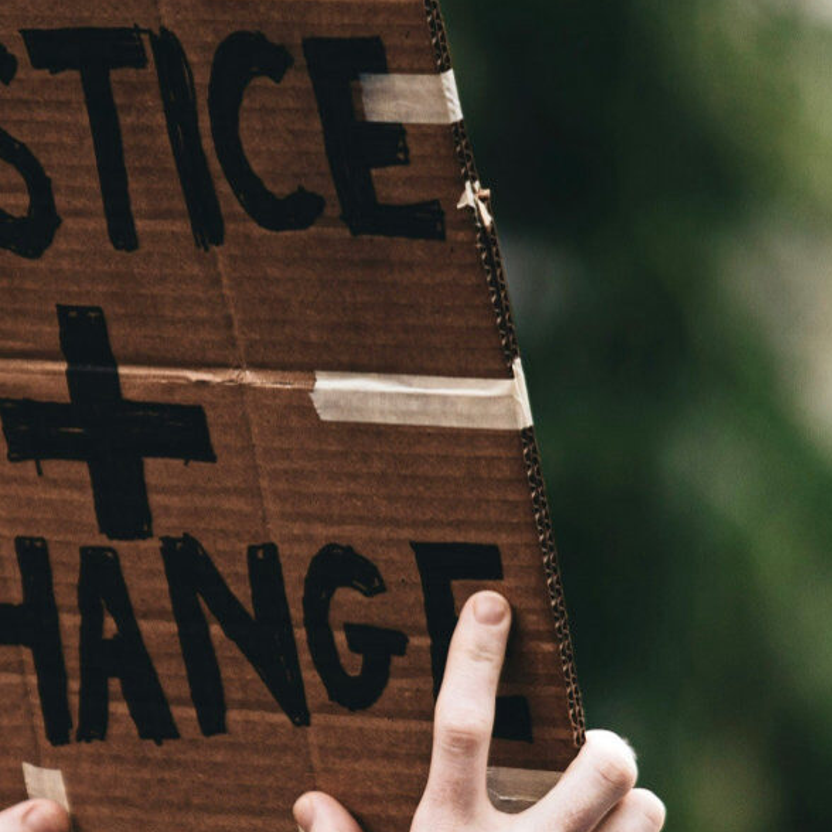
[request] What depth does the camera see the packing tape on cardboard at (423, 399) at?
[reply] 112.5 centimeters.
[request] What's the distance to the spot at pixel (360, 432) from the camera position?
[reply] 114.1 centimeters.
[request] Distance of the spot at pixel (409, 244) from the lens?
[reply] 110.0 centimeters.
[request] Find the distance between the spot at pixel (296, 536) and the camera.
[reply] 117.3 centimeters.
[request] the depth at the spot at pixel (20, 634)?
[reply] 123.9 centimeters.
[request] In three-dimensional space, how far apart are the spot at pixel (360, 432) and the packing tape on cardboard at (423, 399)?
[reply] 3.0 centimeters.
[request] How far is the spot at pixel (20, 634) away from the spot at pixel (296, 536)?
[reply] 13.1 centimeters.
